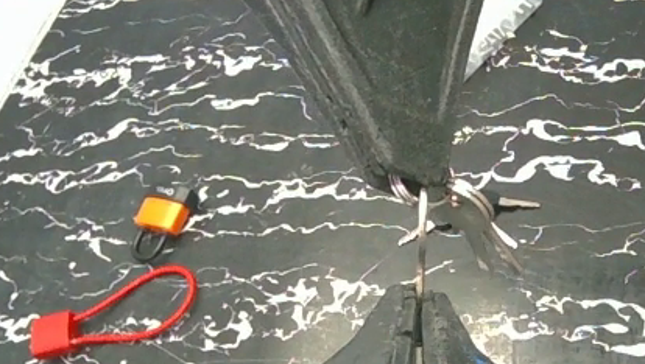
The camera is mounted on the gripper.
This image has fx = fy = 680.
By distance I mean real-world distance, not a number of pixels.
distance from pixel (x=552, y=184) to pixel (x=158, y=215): 33.7 cm.
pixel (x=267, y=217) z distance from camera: 59.4 cm.
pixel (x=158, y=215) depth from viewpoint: 61.3 cm.
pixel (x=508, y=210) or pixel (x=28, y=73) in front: Pixel (x=508, y=210).
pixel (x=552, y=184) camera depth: 51.1 cm.
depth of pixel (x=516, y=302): 46.6 cm.
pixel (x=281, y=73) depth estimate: 69.7 cm.
